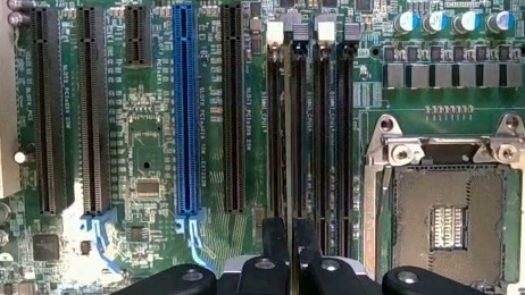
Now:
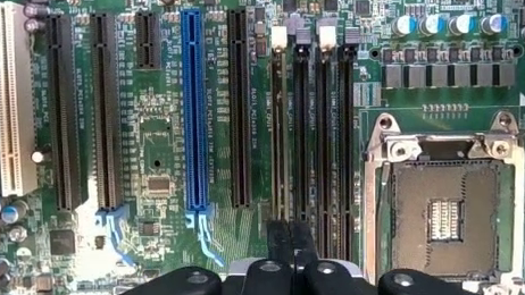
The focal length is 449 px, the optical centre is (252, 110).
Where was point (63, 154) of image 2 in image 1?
[47, 155]
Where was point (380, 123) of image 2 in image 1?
[380, 124]
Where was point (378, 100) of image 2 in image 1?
[379, 100]
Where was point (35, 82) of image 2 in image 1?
[19, 78]
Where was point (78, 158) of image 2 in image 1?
[64, 159]
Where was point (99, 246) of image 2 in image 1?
[84, 252]
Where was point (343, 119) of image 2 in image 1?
[342, 120]
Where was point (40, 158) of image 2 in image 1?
[23, 158]
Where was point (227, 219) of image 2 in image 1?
[220, 224]
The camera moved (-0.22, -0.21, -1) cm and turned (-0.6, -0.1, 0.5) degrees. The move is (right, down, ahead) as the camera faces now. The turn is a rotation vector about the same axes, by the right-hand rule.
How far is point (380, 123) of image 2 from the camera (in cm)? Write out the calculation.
Match in image 1: (380, 124)
Lens distortion: small
Corrected for the turn = (380, 124) rotated by (0.6, 0.1, -0.5) degrees = (381, 118)
Parallax in y = 118 − 123 = -5 px, too small to triangulate
Depth by eye ≈ 21.0 cm
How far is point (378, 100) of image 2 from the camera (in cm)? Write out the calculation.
Match in image 1: (379, 100)
Lens distortion: small
Corrected for the turn = (379, 100) rotated by (0.6, 0.1, -0.5) degrees = (380, 94)
Parallax in y = 94 − 100 = -6 px, too small to triangulate
Depth by eye ≈ 21.0 cm
